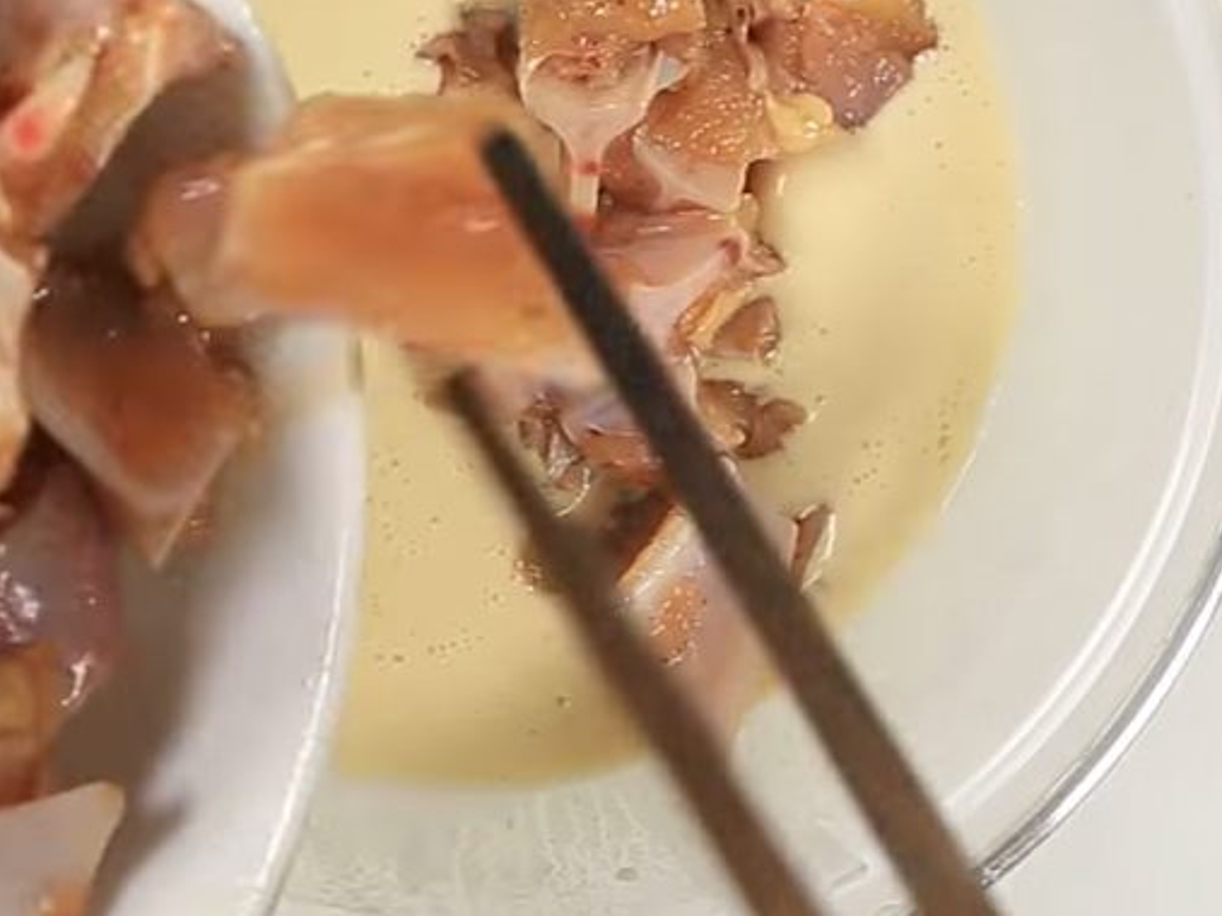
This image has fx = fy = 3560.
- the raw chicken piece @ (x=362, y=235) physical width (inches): 1.0
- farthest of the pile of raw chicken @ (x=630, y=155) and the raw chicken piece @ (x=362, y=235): pile of raw chicken
